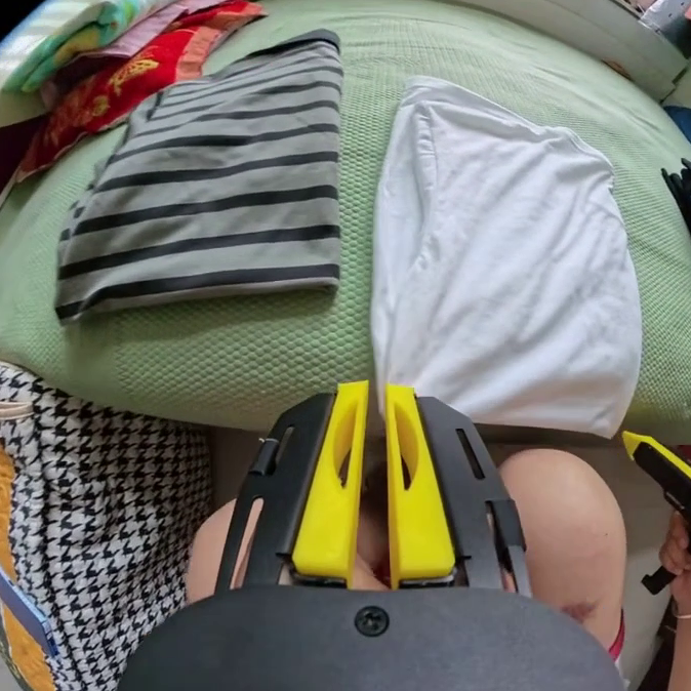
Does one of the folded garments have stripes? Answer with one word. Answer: Yes
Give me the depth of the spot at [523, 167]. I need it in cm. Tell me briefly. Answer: The depth is 32.2 cm.
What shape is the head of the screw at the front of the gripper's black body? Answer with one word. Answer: Round
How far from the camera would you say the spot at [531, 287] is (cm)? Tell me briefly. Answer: Roughly 27.9 cm.
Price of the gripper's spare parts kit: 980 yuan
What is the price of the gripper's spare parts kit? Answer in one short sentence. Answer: The spare parts kit costs 980 yuan.
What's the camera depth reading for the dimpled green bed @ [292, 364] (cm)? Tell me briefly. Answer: About 28.2 cm from the camera.
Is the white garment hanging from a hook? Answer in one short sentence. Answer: No, it is lying on the bed.
